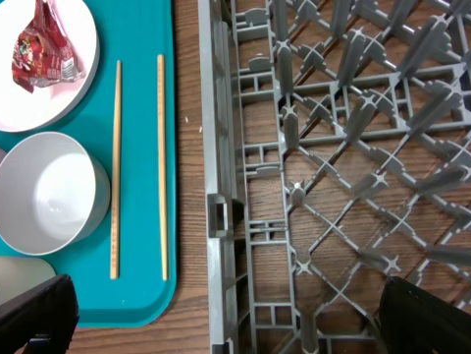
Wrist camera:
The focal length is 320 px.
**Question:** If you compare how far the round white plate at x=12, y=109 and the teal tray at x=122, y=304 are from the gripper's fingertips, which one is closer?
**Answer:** the teal tray

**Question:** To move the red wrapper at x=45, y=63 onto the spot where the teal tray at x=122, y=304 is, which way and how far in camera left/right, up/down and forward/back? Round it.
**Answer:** right: 4 inches, down: 10 inches, back: 1 inch

